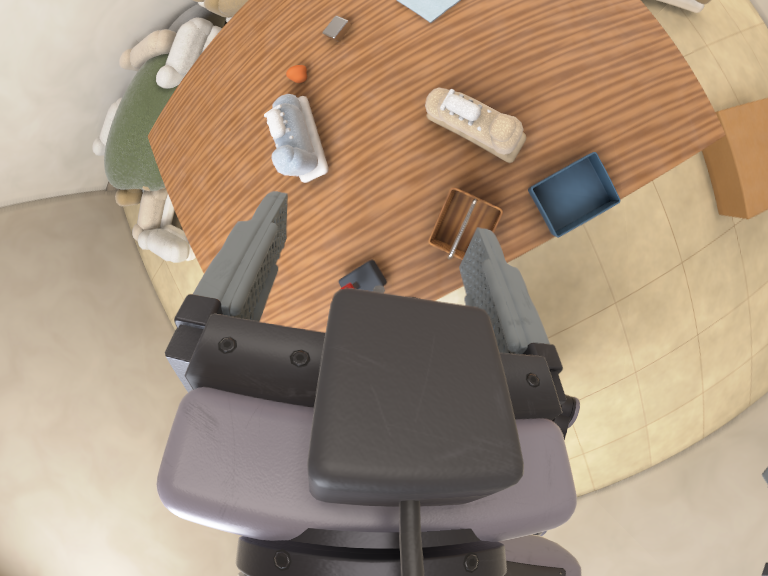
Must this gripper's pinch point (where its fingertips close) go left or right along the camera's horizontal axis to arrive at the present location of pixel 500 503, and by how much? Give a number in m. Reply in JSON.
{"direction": "right", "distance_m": 0.026}

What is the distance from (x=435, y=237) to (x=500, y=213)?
0.127 meters

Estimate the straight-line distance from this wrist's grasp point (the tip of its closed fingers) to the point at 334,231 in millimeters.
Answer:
467

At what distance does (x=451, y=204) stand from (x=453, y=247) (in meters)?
0.121

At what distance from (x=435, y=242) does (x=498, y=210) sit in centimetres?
12.2

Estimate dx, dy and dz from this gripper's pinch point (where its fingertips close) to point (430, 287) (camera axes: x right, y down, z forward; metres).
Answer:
(0.088, 0.028, 0.415)

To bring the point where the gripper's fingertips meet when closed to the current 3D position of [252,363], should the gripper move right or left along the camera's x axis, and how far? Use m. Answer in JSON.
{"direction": "left", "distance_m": 0.027}

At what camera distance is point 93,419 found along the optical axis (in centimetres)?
123.0

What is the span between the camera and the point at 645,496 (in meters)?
0.984

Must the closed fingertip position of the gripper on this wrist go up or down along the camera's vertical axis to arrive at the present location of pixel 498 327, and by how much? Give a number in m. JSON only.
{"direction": "down", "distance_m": 0.044}

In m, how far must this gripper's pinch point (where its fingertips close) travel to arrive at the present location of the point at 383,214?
0.421

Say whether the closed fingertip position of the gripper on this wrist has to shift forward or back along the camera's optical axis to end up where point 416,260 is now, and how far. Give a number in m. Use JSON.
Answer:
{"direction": "forward", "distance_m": 0.410}

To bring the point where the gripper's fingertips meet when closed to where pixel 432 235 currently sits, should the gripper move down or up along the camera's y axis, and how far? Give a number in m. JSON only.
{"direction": "up", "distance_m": 0.056}

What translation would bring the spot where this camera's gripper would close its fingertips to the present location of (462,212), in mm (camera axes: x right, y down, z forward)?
(136, -101, 356)

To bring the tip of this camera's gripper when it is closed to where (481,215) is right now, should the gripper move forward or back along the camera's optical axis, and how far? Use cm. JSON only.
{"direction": "forward", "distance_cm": 34.7}

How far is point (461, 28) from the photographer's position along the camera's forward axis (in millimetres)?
413

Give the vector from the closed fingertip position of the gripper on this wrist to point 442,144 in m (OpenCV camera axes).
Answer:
(0.103, -0.219, 0.337)

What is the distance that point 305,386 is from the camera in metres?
0.063

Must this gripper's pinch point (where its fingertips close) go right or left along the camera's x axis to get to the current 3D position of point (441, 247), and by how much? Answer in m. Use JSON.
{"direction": "right", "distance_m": 0.095}

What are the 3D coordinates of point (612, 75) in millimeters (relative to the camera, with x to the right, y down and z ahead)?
(398, -370, 348)
